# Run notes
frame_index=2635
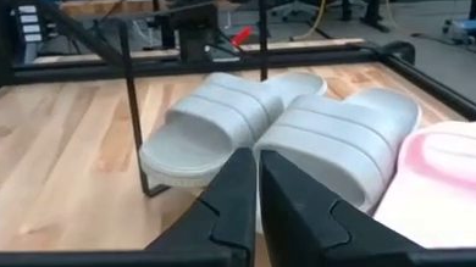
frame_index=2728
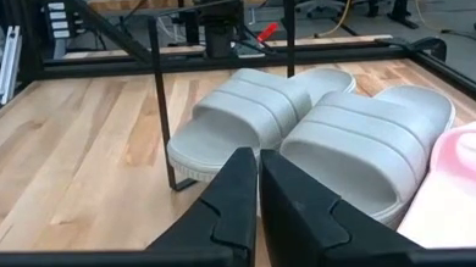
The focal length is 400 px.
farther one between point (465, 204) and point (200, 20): point (200, 20)
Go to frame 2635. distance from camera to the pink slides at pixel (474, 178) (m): 0.282
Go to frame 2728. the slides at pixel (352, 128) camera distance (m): 0.300
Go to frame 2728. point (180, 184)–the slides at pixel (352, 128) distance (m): 0.195
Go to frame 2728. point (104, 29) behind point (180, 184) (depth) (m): 0.294
